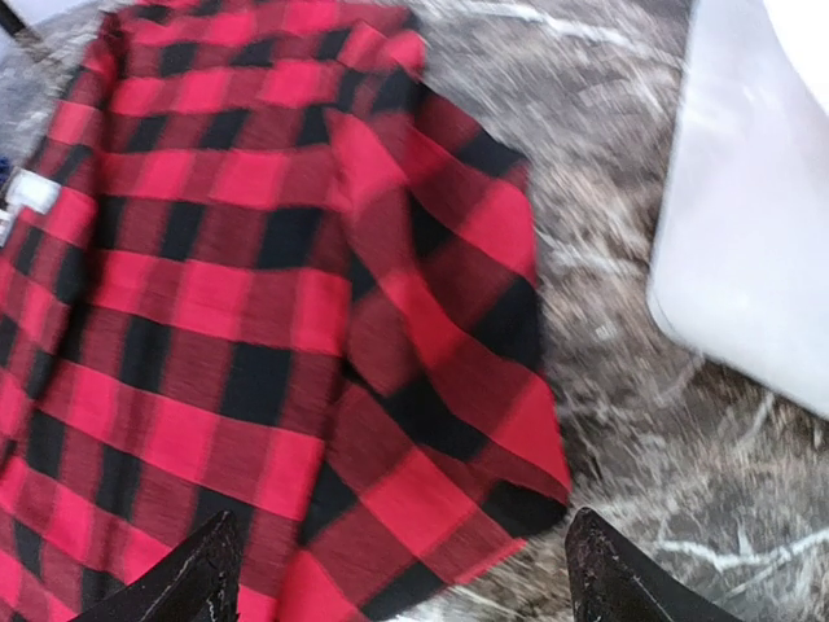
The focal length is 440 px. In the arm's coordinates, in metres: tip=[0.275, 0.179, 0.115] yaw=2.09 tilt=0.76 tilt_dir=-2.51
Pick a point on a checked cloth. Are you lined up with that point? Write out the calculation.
Checked cloth: at (268, 301)
Spot straight below the gripper: (429, 494)
Error right in the image ≈ -0.082 m
Error up in the image ≈ 0.096 m
Image right, in the arm's axes = (cos(yaw), sin(yaw)) = (cos(2.09), sin(2.09)) = (-0.496, 0.868)
Image up, in the arm's axes = (-sin(yaw), cos(yaw)) = (-0.868, -0.496)
Move = error right × image right + error up × image up = -0.082 × (-0.496, 0.868) + 0.096 × (-0.868, -0.496) = (-0.043, -0.119) m
Goal = tip + move = (0.275, 0.179) + (-0.043, -0.119) = (0.232, 0.060) m
Length of the move = √((-0.043)² + (-0.119)²) = 0.127 m
Lined up (within 0.02 m)? 0.127 ≥ 0.02, so no
